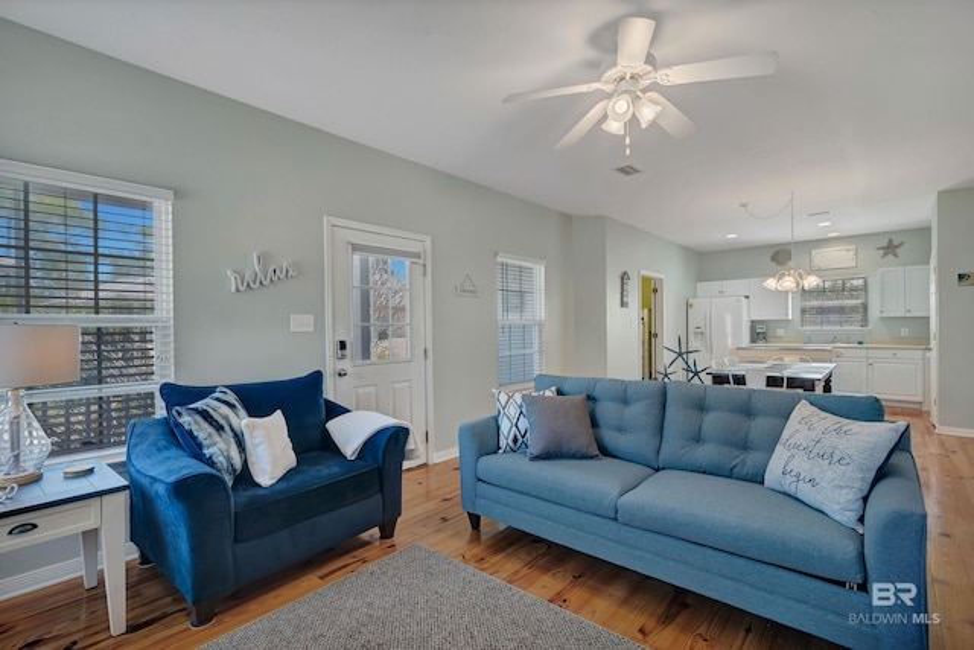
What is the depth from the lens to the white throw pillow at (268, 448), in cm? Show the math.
Opposite edges: (248, 416), (269, 486)
Actual size across the view: about 36.7 cm
Size in the image = sqrt((269 - 248)^2 + (486 - 416)^2) = 73 px
Focal length: about 460 px
Distance = focal length * actual size / size in the image = 460 * 36.7 / 73 = 231.3 cm
